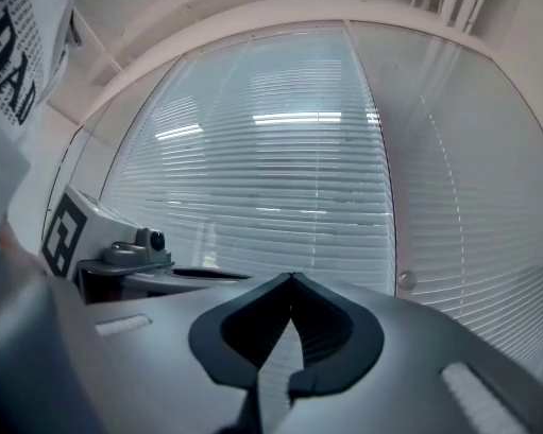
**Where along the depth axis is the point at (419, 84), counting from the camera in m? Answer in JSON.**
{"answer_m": 0.27}

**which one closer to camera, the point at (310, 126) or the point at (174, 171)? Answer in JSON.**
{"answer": "point at (310, 126)"}

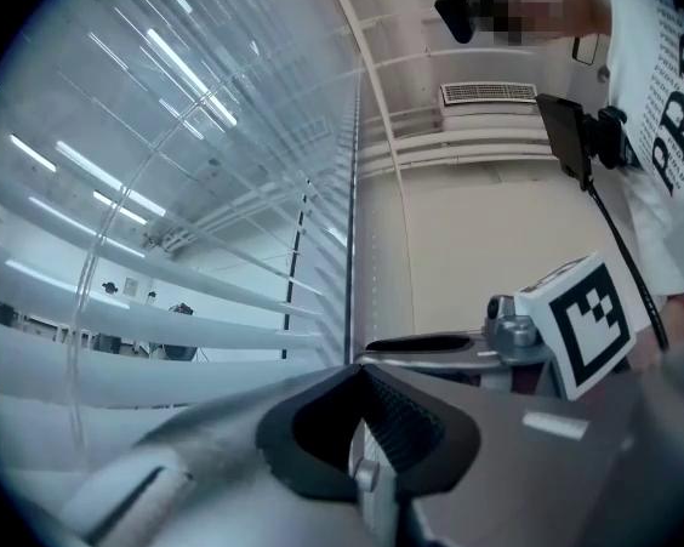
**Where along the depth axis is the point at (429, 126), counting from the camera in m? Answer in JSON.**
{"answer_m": 1.37}

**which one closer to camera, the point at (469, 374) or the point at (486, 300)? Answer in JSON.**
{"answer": "point at (469, 374)"}

